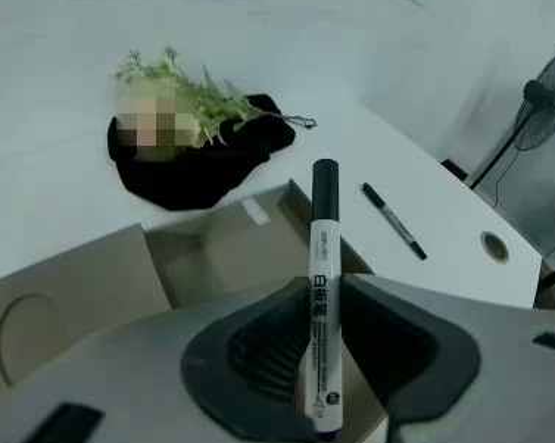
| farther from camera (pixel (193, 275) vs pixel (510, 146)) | pixel (510, 146) |
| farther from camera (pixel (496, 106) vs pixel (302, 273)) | pixel (496, 106) |
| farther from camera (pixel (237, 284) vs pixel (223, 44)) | pixel (223, 44) |
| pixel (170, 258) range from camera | 22.9 cm |
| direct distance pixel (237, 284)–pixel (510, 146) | 202.1 cm |
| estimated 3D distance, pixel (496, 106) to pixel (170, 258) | 214.3 cm |
